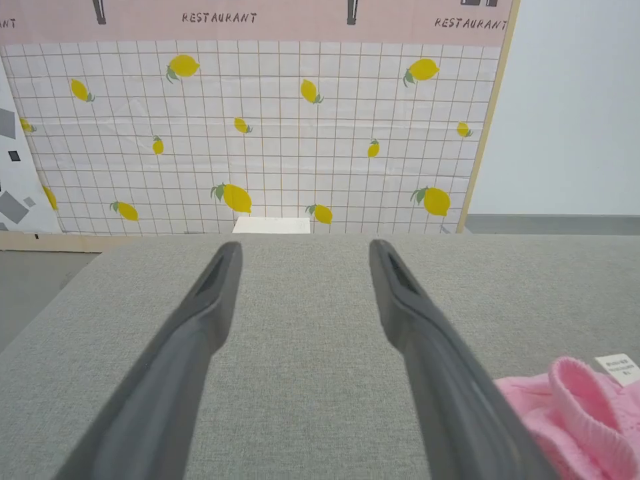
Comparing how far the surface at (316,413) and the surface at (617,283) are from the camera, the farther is the surface at (617,283).
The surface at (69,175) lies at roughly 799 mm from the camera.
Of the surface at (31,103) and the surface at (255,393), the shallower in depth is the surface at (255,393).
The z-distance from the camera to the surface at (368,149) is 815 mm.
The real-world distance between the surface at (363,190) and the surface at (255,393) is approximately 696 mm.
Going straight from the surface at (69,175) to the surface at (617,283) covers 1084 mm.
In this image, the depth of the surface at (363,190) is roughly 869 mm.
